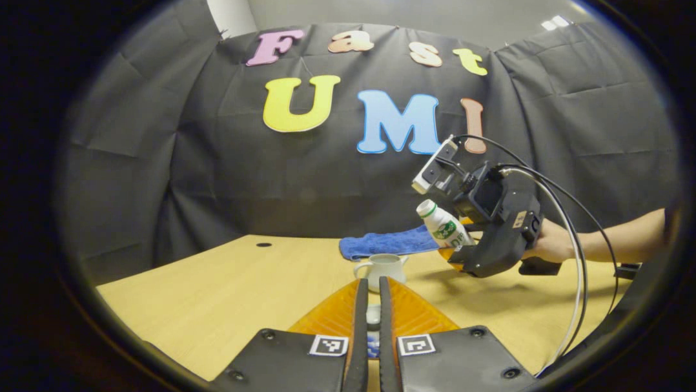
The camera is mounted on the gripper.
Query: What distance is the spot at pixel column 242, row 274 from the camera at in inches? Return JSON.
Result: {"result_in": 17.1}
Query: The spot at pixel column 470, row 310 from the spot at pixel column 498, row 51, distance in inches? Return JSON.
Result: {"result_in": 64.1}
Query: The spot at pixel column 339, row 333 or the spot at pixel column 348, row 59, farther from camera? Return JSON.
Result: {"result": "spot at pixel column 348, row 59"}
Query: Say the depth of the spot at pixel column 327, row 120. Use inches. Return JSON.
Result: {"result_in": 31.5}
Query: Depth to the spot at pixel column 470, row 310, please. Use inches. Return JSON.
Result: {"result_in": 9.8}
Query: Give me the direct distance from the spot at pixel column 327, row 120 to the spot at pixel column 271, row 133. Use inches. Return JSON.
Result: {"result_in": 9.5}
